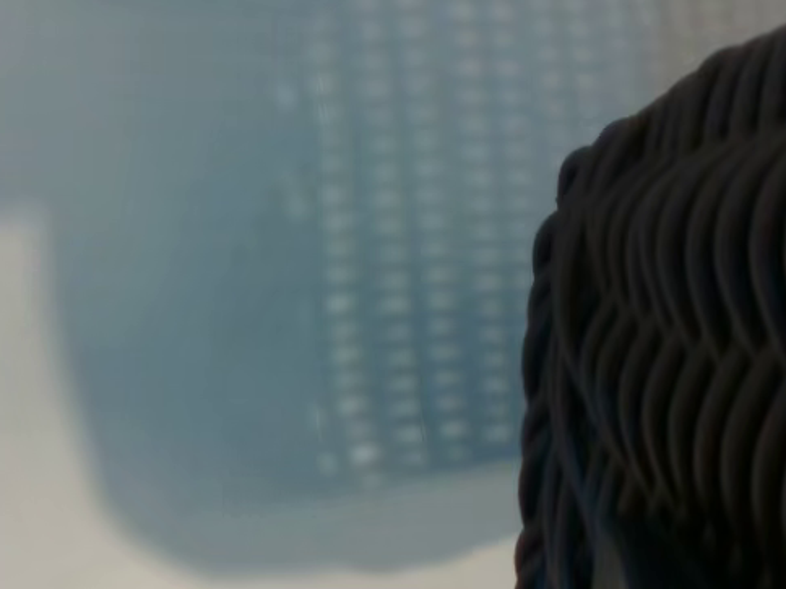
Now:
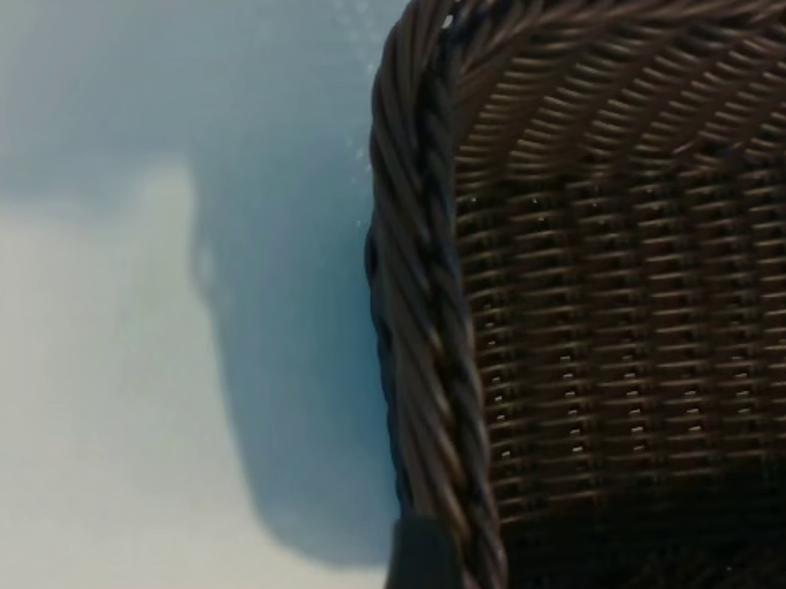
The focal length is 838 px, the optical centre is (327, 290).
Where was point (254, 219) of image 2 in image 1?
[394, 186]
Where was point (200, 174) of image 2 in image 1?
[343, 126]
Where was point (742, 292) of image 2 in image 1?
out of view
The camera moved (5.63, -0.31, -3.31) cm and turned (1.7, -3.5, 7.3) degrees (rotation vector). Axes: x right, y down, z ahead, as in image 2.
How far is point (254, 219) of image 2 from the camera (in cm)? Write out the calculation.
Match in image 1: (394, 186)
Lens distortion: small
Without the rotation = (394, 186) rotated by (-1.7, 3.5, -7.3) degrees = (433, 200)
Shift in x = 433 - 254 = 179 px
Pixels from centre = 433 - 327 = 106 px
Depth = (focal length * move right - pixels from centre * move ahead) / shift = (838 * 5.63 - 106 * (-3.31)) / 179 = (4717.94 - (-350.86)) / 179 = 5068.8 / 179 = 28.3 cm
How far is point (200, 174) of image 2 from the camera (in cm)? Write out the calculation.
Match in image 1: (343, 126)
Lens distortion: small
Without the rotation = (343, 126) rotated by (-1.7, 3.5, -7.3) degrees = (375, 147)
Shift in x = 375 - 200 = 175 px
Pixels from centre = 375 - 327 = 48 px
Depth = (focal length * move right - pixels from centre * move ahead) / shift = (838 * 5.63 - 48 * (-3.31)) / 175 = (4717.94 - (-158.88)) / 175 = 4876.82 / 175 = 27.9 cm
